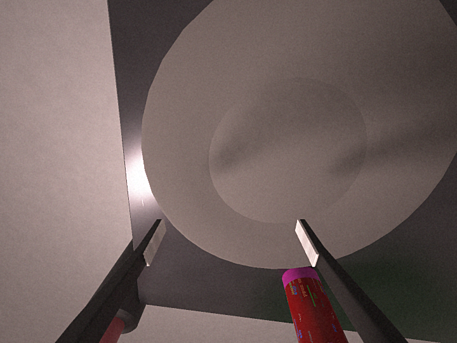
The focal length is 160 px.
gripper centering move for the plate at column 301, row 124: right by 6.0 centimeters / up by 6.8 centimeters
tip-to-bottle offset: right by 9.0 centimeters / down by 12.4 centimeters / forward by 0.5 centimeters
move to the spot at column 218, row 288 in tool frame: left by 1.7 centimeters / down by 18.0 centimeters / forward by 5.6 centimeters
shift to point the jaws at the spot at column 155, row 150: left by 6.3 centimeters / up by 4.8 centimeters
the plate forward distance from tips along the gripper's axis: 4.7 centimeters
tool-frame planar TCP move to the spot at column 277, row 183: right by 4.7 centimeters / up by 0.9 centimeters
